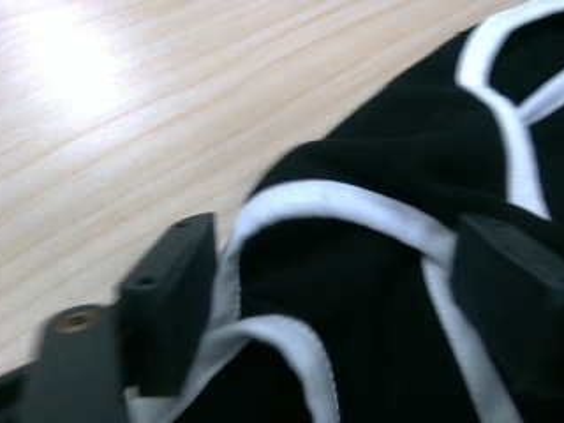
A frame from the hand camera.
### What's the straight distance from the white-edged armhole fabric at 328,200 over to the spot at pixel 476,381 (inches)? Just the number. Answer "absent" if you can't see it.
2.1

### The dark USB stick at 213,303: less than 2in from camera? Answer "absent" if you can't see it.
absent

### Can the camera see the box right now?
No

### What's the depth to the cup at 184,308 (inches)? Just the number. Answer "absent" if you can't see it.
absent

